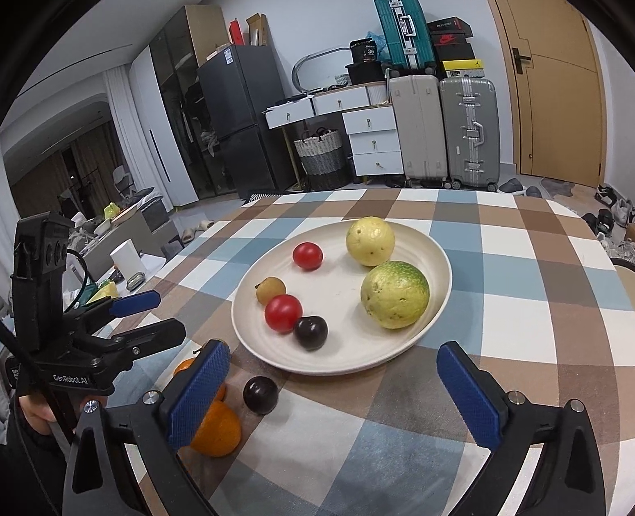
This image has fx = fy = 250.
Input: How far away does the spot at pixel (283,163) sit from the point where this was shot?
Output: ~2.70 meters
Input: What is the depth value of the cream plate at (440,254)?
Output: ~0.22 meters
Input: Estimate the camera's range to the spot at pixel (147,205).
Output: ~1.62 meters
